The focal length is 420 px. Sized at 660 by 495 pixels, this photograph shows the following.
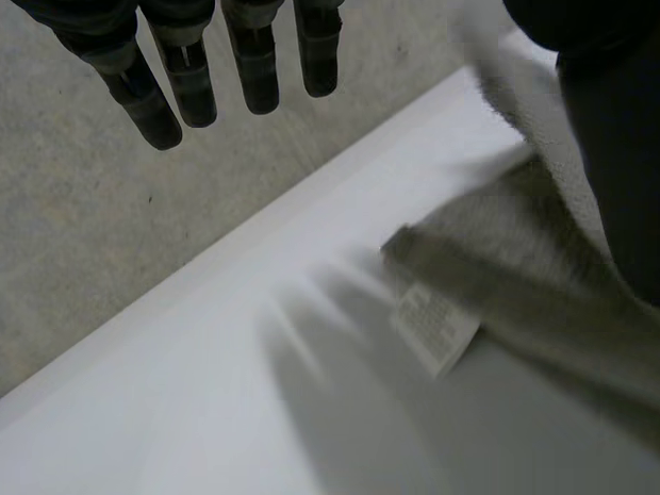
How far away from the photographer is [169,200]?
22.28 inches

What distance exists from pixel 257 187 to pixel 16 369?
0.401 meters

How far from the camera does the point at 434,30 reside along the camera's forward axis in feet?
2.090

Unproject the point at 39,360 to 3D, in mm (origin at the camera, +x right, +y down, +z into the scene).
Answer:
(-389, 151, 553)

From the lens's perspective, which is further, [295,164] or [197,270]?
[295,164]

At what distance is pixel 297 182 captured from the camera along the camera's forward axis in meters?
0.615

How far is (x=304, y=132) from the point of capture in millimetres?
606

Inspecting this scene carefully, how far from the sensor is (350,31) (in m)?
0.598

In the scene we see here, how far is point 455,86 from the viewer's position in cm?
57.3

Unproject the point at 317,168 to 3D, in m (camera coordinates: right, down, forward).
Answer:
(-0.018, -0.117, 0.621)

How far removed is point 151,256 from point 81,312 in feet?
0.389

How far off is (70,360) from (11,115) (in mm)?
298

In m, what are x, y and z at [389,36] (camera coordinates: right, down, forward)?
(0.087, -0.312, 0.617)

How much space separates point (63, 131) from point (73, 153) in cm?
2.8

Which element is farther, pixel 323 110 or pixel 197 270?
pixel 323 110

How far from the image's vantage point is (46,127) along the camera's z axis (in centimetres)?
50.4

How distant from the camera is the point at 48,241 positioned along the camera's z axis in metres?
0.529

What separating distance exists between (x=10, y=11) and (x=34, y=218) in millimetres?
237

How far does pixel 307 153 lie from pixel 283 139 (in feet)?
0.129

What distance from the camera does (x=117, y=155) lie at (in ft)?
1.755
